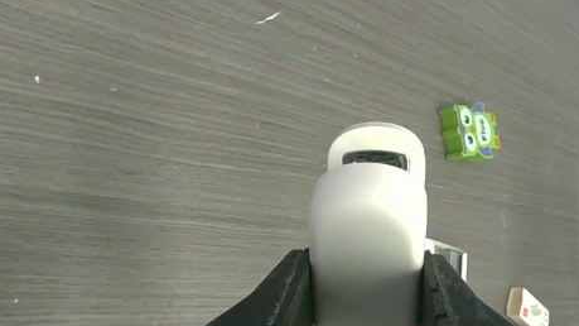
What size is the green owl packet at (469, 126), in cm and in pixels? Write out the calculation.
True span ~ 5.0 cm
Opposite edges: (466, 106), (474, 159)
Span in the image = sqrt((474 - 466)**2 + (159 - 106)**2) = 54 px
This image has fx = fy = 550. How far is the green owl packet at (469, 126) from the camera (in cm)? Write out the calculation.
Depth = focal length * true span / span in the image = 550 * 5.0 / 54 = 50.9 cm
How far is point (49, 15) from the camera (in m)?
0.274
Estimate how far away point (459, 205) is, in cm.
50.4
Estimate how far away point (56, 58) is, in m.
0.274
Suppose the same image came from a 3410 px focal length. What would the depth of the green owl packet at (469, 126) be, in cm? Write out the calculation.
Depth = focal length * true span / span in the image = 3410 * 5.0 / 54 = 315.7 cm
